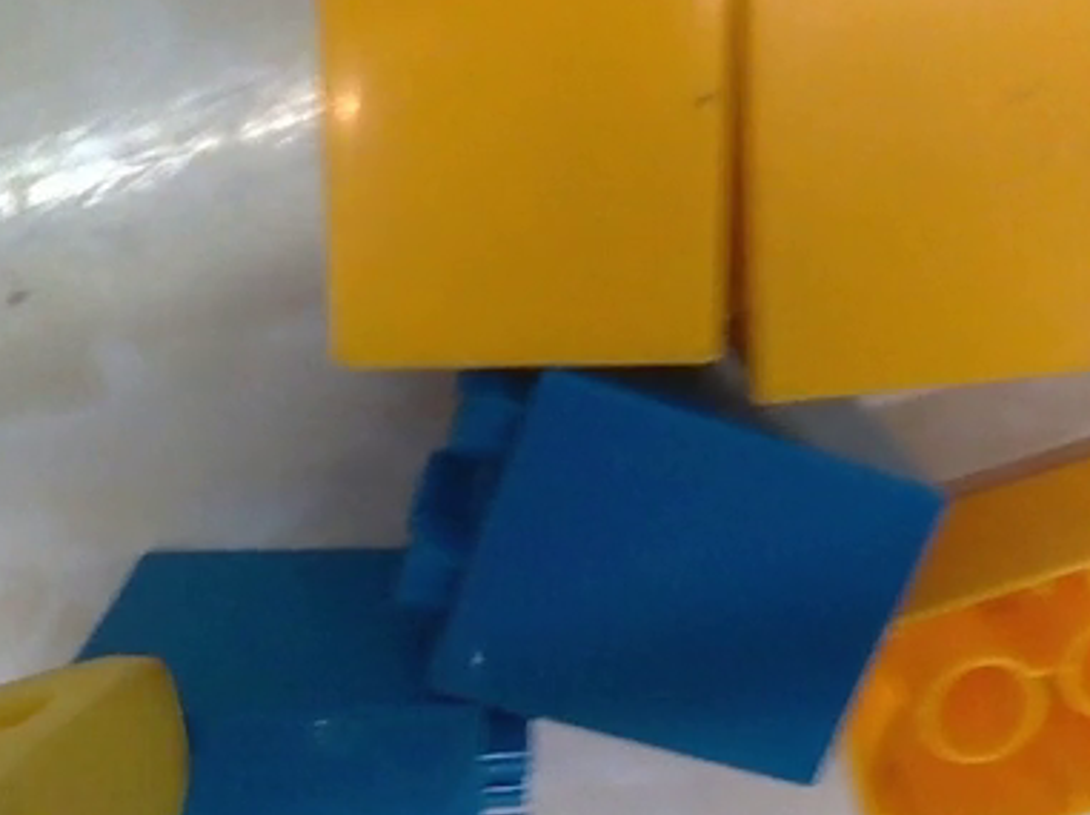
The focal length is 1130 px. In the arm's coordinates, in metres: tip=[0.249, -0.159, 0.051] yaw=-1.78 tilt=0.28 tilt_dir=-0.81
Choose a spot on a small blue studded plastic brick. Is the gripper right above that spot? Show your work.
Small blue studded plastic brick: pixel (685, 607)
Going straight down, the gripper lands at: (646, 674)
Gap right in the image ≈ 0.004 m
Gap up in the image ≈ 0.007 m
Image right, in the arm's axes = (cos(yaw), sin(yaw)) = (cos(-1.78), sin(-1.78)) = (-0.208, -0.978)
Image up, in the arm's axes = (-sin(yaw), cos(yaw)) = (0.978, -0.208)
Move = gap right · image right + gap up · image up = 0.004 · (-0.208, -0.978) + 0.007 · (0.978, -0.208) = (0.006, -0.005) m
New position = tip + move = (0.249, -0.159) + (0.006, -0.005) = (0.255, -0.164) m
Distance to move = √(0.006² + (-0.005)²) = 0.008 m
Lined up (within 0.02 m)? 0.008 < 0.02, so yes
